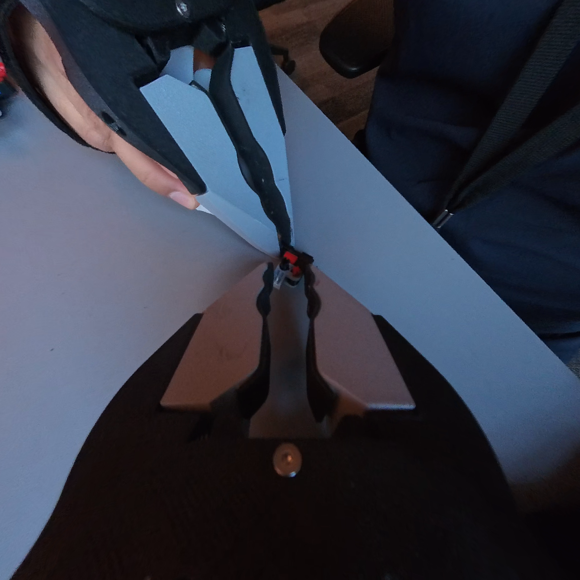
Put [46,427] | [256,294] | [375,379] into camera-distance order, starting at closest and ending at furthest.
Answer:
1. [375,379]
2. [256,294]
3. [46,427]

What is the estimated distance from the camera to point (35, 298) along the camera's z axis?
143 mm

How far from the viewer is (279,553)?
3.9cm

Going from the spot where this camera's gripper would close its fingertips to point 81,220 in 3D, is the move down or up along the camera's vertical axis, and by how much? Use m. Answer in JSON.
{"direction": "up", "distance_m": 0.030}

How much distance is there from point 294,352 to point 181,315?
0.238ft

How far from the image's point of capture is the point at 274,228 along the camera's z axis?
143 millimetres

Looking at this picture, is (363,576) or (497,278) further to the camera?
(497,278)

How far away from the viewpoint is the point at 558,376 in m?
0.16

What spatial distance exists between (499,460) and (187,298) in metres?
0.21

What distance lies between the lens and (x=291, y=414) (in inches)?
5.47

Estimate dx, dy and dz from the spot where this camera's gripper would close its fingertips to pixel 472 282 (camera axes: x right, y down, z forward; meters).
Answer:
(0.131, 0.009, 0.022)

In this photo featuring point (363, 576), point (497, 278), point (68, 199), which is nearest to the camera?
point (363, 576)

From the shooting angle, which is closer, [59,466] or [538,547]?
[538,547]

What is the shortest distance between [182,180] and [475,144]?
19.6 centimetres

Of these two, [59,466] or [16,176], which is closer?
[59,466]

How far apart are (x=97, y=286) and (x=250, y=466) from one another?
15.3 cm

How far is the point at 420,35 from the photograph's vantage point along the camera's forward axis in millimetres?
172

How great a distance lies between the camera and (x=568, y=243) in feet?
0.54

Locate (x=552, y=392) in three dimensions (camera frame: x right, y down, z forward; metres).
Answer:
(0.169, 0.066, 0.156)

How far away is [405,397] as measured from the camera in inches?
2.58

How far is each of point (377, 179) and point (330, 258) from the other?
8.1 cm

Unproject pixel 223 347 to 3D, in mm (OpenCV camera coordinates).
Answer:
(-22, 19, 80)

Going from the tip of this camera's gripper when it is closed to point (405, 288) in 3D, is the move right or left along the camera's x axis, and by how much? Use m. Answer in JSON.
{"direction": "right", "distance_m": 0.080}

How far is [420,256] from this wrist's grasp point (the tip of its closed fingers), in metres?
0.10

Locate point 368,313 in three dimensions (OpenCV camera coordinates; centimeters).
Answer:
(3.1, 0.9, 9.5)

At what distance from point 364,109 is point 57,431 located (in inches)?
59.97

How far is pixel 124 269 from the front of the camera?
6.04 inches
